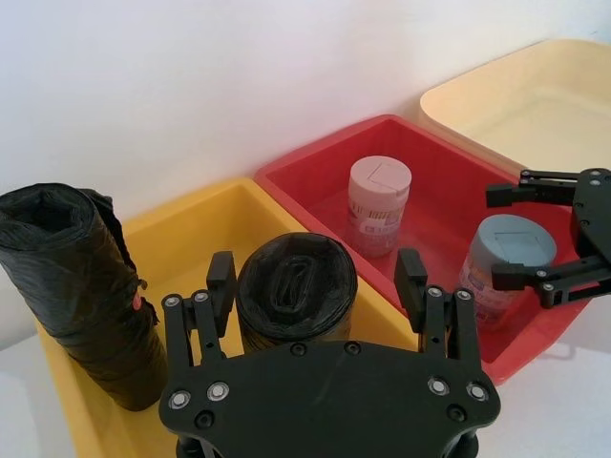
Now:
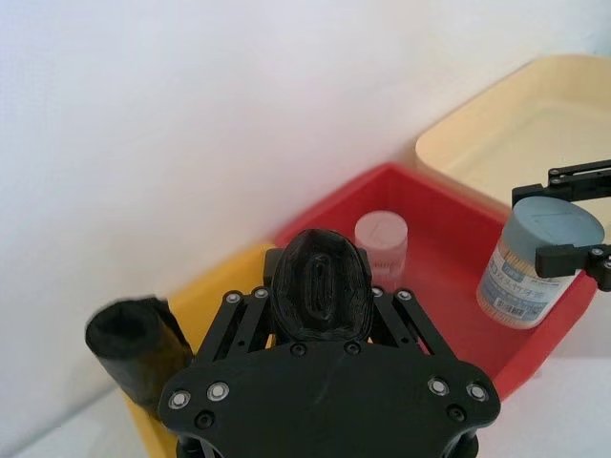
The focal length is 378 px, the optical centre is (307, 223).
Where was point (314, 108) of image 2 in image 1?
[319, 26]
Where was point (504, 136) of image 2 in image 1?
[504, 117]
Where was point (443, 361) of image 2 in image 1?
on the gripper
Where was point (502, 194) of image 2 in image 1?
hidden
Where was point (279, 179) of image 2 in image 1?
[267, 106]
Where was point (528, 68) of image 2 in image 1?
[536, 48]
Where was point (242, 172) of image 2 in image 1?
[225, 83]
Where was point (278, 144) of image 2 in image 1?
[272, 61]
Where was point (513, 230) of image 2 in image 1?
moved
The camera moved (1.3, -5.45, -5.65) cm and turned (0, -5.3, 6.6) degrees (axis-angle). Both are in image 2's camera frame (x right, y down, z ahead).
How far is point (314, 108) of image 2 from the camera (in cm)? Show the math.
Match in image 1: (319, 26)
Lens distortion: small
Without the rotation = (319, 26) rotated by (0, 5.3, -6.6) degrees = (331, 23)
Shift in y = 23 - 108 = -85 px
Pixels from centre = 23 - 223 = -200 px
Depth = (focal length × move down - pixels from centre × move ahead) / shift = (378 × (-5.45) - (-200) × (-5.65)) / (-85) = (-2060.1 - 1130) / (-85) = -3190.1 / (-85) = 37.5 cm
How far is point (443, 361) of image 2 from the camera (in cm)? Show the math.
Match in image 1: it moves with the camera, so can't triangulate
Depth ≈ 11.5 cm
